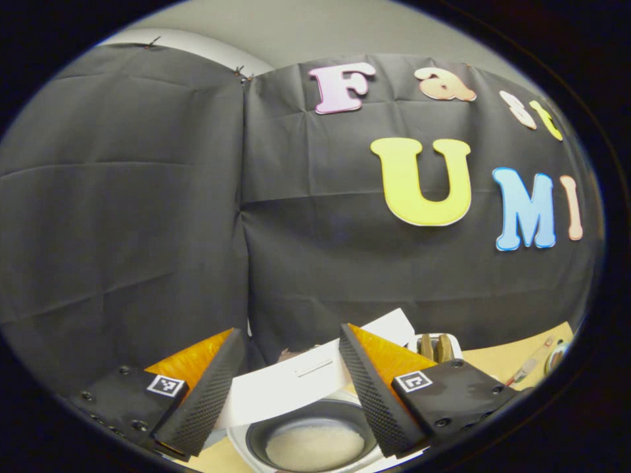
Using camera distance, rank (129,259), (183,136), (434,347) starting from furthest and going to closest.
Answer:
(183,136) → (129,259) → (434,347)

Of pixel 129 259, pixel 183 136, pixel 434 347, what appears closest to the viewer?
pixel 434 347

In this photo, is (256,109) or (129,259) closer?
(129,259)

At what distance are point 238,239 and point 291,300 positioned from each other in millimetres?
346

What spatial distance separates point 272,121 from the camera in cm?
79.9

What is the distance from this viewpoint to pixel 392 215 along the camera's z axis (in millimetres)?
651

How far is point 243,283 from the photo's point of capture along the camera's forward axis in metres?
0.807

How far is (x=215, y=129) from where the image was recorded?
26.85 inches

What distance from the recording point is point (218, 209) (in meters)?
0.718

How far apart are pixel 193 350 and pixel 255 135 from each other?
0.963m

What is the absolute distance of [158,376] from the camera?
57 millimetres

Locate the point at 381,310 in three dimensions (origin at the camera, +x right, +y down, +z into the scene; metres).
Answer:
(0.240, 0.292, 0.677)

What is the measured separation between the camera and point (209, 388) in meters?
0.066

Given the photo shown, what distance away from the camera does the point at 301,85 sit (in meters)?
0.733

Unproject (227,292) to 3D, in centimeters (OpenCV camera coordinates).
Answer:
(-34.0, 24.8, 73.9)

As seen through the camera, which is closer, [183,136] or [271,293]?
[183,136]

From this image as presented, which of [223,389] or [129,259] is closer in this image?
[223,389]

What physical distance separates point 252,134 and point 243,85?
0.411 m

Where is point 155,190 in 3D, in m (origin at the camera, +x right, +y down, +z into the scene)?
(-0.493, -0.171, 0.502)

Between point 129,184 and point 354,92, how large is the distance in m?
0.910

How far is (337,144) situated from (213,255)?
64.7cm

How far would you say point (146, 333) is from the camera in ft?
1.441

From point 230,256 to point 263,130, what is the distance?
2.113 feet
